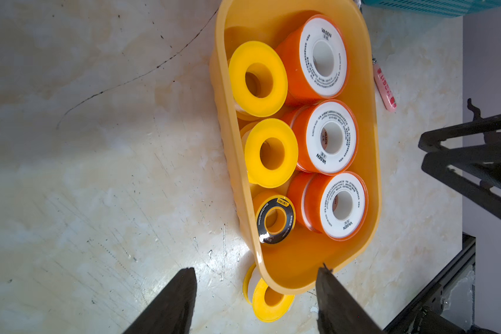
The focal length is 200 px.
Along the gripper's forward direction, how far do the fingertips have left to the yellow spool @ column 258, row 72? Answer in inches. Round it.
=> 5
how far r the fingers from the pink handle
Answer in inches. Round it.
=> 13
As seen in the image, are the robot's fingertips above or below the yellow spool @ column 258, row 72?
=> below
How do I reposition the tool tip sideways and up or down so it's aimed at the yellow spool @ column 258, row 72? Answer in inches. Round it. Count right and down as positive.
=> [0, -3]
